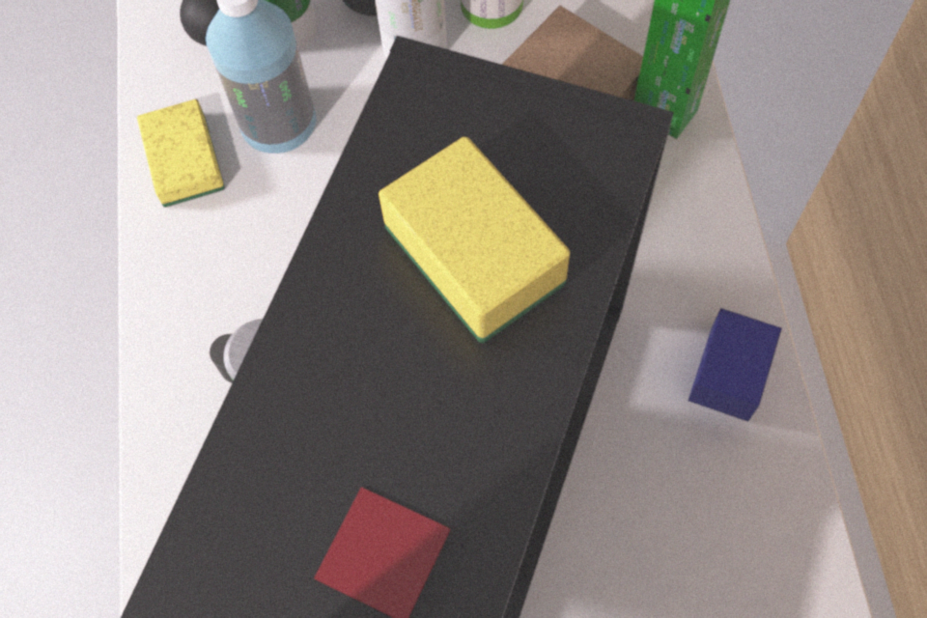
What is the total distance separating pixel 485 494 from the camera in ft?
1.756

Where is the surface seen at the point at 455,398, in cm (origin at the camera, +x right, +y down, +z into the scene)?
(-0.4, 4.7, 55.6)

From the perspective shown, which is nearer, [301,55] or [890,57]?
[301,55]

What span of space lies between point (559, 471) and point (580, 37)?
1.278ft

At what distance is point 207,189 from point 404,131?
0.360 metres

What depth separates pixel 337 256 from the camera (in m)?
0.593

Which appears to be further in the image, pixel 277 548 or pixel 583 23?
pixel 583 23

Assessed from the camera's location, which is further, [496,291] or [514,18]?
[514,18]

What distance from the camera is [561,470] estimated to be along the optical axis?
817mm

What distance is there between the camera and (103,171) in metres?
1.895

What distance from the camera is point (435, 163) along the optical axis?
570 millimetres

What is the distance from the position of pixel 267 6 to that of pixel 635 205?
393 millimetres

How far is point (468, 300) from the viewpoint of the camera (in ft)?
1.763

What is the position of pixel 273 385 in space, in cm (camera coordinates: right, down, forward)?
(-10.0, 4.0, 56.2)

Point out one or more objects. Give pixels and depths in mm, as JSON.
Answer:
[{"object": "block", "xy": [735, 365], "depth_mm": 815}]

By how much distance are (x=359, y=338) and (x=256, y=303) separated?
0.345m

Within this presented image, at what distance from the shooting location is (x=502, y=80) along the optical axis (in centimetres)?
63.7

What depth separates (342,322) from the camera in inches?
22.69
